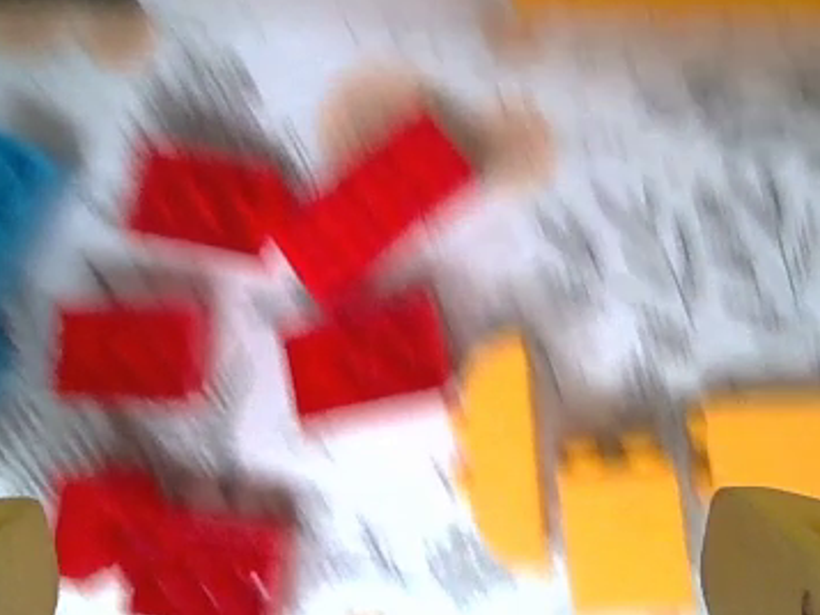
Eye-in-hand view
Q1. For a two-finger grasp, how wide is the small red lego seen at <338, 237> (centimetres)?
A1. 2.7 centimetres

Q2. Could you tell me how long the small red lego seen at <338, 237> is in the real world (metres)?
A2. 0.063 metres

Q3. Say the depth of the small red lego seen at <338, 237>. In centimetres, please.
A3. 28.0 centimetres

